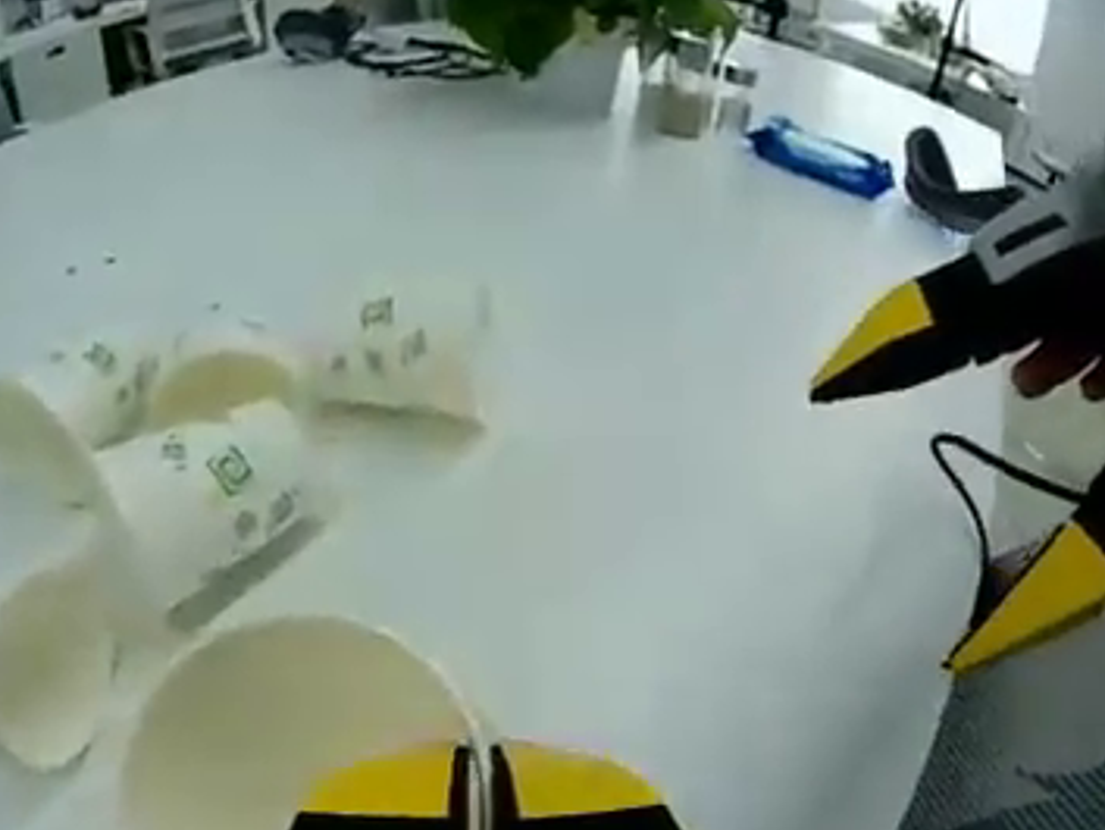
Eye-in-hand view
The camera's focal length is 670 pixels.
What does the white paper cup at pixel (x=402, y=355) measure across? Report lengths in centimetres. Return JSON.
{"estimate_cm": 7.4}

